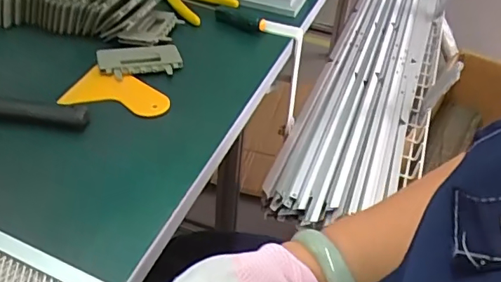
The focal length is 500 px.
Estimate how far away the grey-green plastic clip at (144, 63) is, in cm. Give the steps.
Opposite edges: (97, 66), (182, 59)
Real size ~ 9.0 cm
Size in pixels = sqrt((182 - 97)**2 + (66 - 59)**2) = 85 px
Distance from the camera = focal length * real size / size in pixels = 500 * 9.0 / 85 = 52.9 cm
